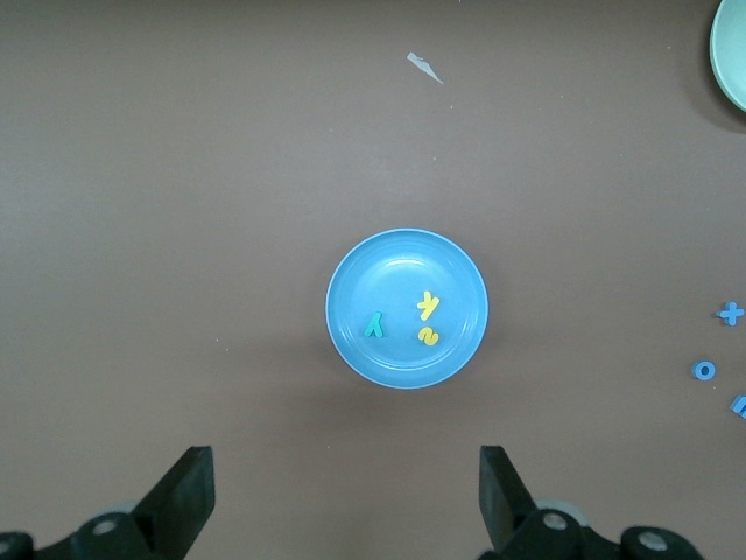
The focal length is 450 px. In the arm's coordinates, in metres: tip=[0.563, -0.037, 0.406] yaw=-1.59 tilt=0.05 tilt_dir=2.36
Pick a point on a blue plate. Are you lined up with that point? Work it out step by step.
Blue plate: at (408, 294)
Going straight down, the gripper lands at: (379, 295)
Offset right in the picture ≈ 0.036 m
Offset up in the picture ≈ 0.000 m
Picture right, in the arm's axes = (cos(yaw), sin(yaw)) = (cos(-1.59), sin(-1.59)) = (-0.019, -1.000)
Picture up, in the arm's axes = (-sin(yaw), cos(yaw)) = (1.000, -0.019)
Move = offset right × picture right + offset up × picture up = 0.036 × (-0.019, -1.000) + 0.000 × (1.000, -0.019) = (-0.001, -0.036) m
Target = tip + move = (0.563, -0.037) + (-0.001, -0.036) = (0.562, -0.073) m
Length of the move = √((-0.001)² + (-0.036)²) = 0.036 m
Lined up (within 0.02 m)? 0.036 ≥ 0.02, so no
